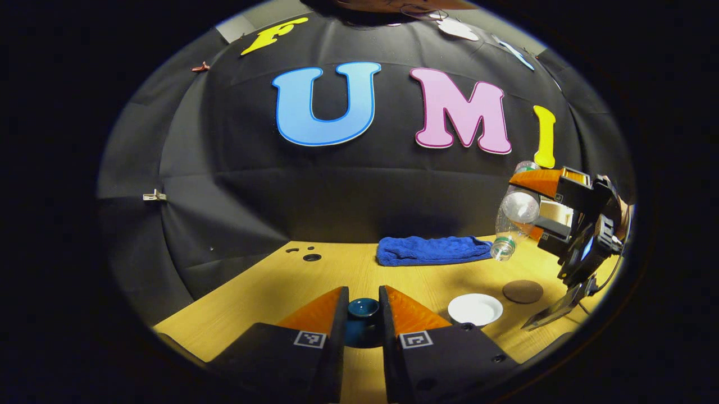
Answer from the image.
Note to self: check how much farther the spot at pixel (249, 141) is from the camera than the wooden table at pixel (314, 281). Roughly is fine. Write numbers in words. eight centimetres
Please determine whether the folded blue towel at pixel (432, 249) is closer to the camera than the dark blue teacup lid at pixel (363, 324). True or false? false
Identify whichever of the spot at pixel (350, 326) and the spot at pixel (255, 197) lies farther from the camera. the spot at pixel (255, 197)
